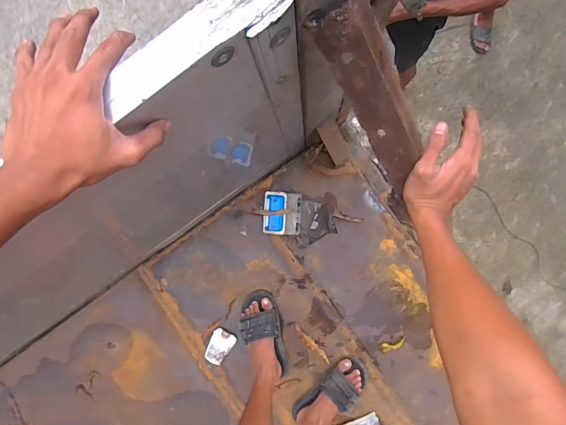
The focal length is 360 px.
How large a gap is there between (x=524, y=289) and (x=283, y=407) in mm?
1695

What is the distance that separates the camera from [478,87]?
78.28 inches

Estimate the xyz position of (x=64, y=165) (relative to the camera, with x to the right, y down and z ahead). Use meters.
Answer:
(-0.169, -0.036, 0.278)

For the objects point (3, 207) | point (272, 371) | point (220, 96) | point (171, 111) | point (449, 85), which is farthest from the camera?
point (449, 85)

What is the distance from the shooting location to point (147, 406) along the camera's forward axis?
109.4cm

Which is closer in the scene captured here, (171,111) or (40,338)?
(171,111)

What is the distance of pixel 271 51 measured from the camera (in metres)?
0.363

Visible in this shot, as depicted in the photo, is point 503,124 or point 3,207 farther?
point 503,124

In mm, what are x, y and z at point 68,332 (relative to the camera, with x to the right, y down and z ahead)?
(-654, 364, 1096)

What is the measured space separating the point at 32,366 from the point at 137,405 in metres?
0.342

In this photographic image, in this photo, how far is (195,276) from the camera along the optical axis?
3.557 ft

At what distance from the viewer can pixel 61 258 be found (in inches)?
42.04

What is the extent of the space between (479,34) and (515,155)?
2.250 ft

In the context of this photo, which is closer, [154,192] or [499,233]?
[154,192]

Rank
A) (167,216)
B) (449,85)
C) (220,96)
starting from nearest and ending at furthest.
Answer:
(220,96) < (167,216) < (449,85)

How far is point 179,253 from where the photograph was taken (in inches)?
42.49

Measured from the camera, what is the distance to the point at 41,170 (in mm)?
268

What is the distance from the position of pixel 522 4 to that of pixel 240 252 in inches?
81.13

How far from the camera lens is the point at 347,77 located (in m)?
0.386

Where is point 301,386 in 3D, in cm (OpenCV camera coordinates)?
(5.6, 52.1, 107.9)

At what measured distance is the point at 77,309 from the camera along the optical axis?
43.03 inches

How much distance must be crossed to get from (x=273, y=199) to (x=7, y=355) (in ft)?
3.046

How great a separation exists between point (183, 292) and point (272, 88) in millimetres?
799
